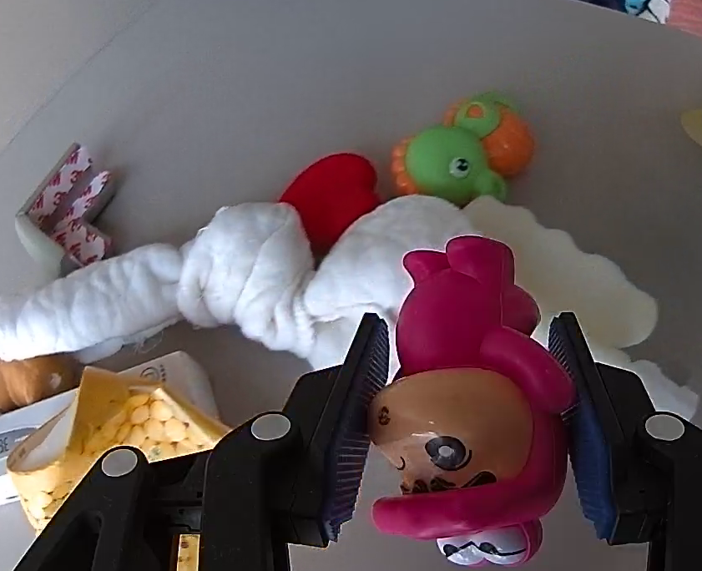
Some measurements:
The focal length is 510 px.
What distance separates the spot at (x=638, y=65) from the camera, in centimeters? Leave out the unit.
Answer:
25.6
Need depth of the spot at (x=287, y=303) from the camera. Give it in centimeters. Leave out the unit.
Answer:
17.3
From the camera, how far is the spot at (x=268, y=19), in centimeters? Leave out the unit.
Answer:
32.4
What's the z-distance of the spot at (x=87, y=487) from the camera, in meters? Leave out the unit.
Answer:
0.073
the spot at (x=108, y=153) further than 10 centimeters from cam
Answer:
Yes
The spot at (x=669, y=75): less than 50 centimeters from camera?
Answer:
Yes
